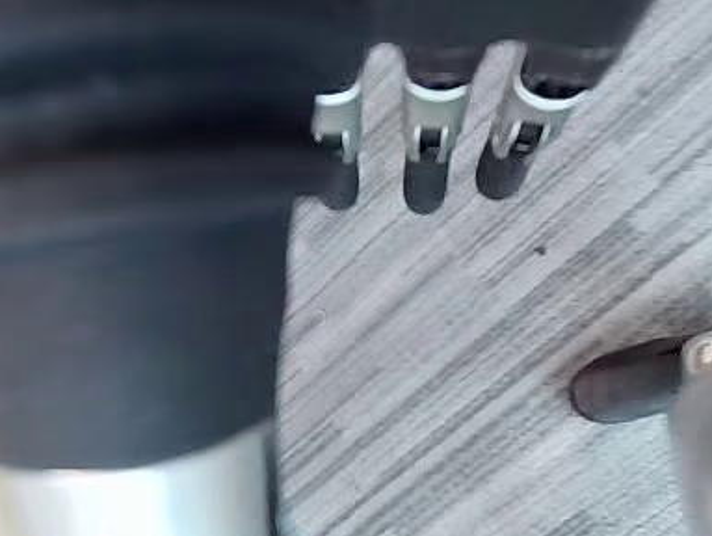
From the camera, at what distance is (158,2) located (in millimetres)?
50

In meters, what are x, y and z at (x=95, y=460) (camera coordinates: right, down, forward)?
(-0.030, 0.022, 0.061)

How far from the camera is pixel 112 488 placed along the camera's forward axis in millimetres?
61

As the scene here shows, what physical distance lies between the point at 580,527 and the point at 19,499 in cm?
55.4

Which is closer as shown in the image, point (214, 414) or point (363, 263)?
point (214, 414)

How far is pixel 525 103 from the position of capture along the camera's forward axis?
5.08 inches

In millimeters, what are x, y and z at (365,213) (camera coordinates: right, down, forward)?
(11, -63, 672)

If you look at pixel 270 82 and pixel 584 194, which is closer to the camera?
pixel 270 82

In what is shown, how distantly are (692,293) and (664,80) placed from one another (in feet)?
0.713

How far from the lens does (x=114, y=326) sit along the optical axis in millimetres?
57

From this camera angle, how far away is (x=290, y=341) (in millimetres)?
664

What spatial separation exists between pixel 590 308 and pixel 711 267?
0.108m

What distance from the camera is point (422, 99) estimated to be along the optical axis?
127 millimetres

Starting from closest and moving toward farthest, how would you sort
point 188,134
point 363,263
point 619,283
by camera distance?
point 188,134
point 619,283
point 363,263

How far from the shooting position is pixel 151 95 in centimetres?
5.2

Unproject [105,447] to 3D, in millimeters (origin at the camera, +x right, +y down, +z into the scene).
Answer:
(-28, 20, 60)

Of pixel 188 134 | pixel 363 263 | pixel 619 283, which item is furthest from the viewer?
pixel 363 263

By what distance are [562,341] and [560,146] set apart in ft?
0.673

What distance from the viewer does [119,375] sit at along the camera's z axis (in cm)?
5.8

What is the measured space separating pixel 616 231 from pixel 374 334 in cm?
26.6

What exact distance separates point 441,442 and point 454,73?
1.684 ft

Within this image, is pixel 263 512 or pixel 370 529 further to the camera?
pixel 370 529

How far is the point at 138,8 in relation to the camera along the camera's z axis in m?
0.050
